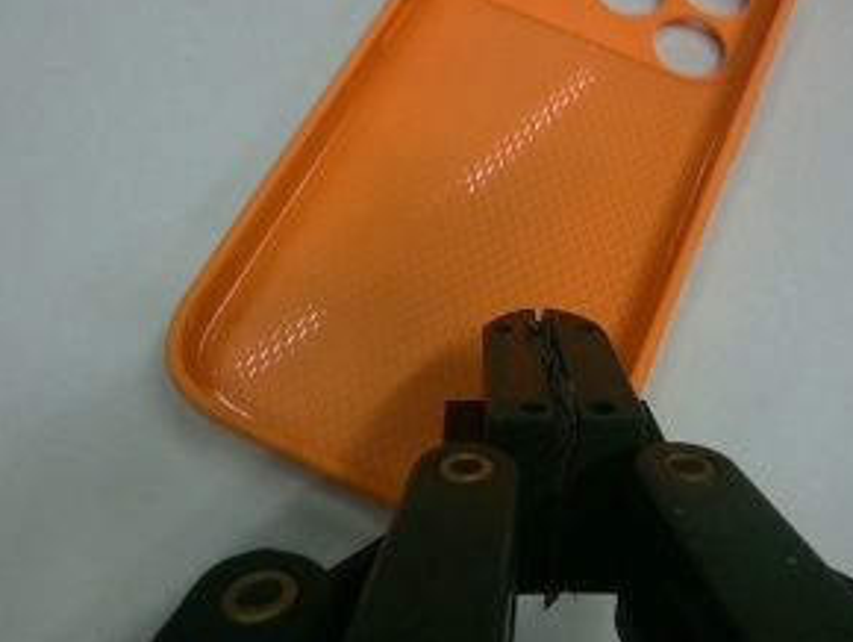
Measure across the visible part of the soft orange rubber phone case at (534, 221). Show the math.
Actual size ≈ 7.7 cm
Endpoints: (314, 111), (675, 292)
Size in the image = √((675 - 314)² + (292 - 111)²) = 404 px
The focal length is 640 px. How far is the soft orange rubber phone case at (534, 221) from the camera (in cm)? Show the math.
Distance = focal length · actual size / size in the image = 640 · 7.7 / 404 = 12.2 cm
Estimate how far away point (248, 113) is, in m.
0.131
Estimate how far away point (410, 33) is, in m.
0.137
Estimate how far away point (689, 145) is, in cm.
13.5
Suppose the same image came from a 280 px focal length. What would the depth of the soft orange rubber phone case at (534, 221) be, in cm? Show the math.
Distance = focal length · actual size / size in the image = 280 · 7.7 / 404 = 5.3 cm
